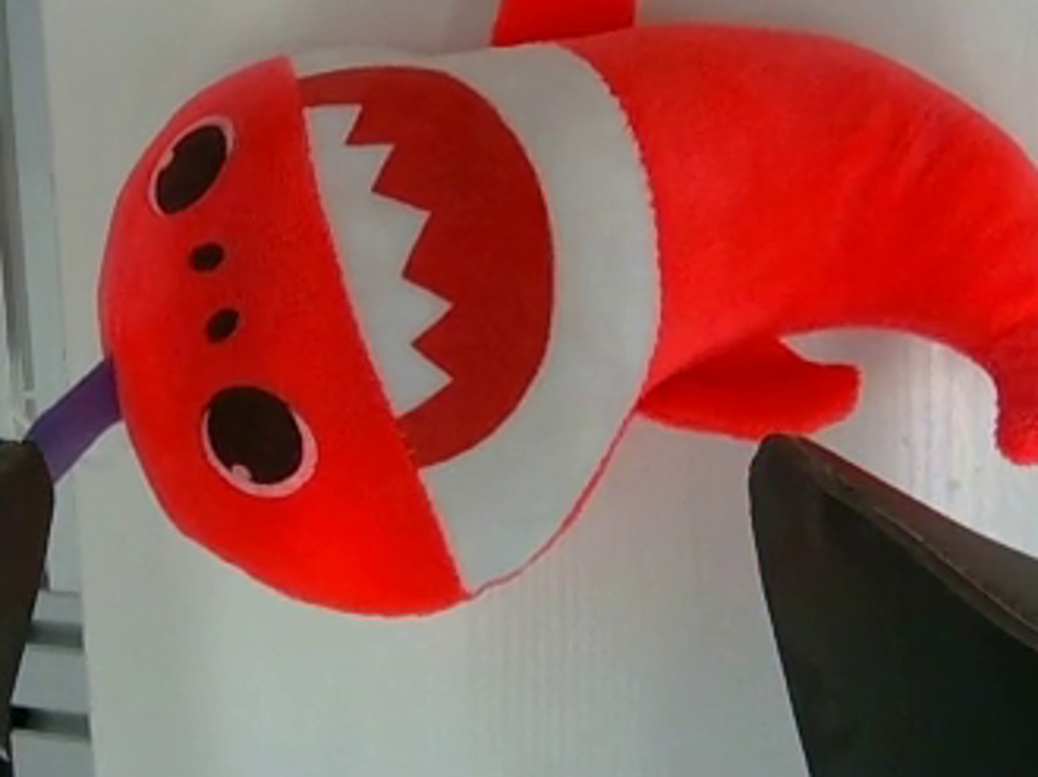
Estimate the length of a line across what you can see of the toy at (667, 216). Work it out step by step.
Actual size ≈ 18.2 cm
Endpoints: (109, 355), (1000, 134)
Size in pixels = √((1000 - 109)² + (355 - 134)²) = 918 px
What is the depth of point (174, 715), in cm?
35.4
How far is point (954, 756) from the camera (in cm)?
9.3
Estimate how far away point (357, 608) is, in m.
0.25
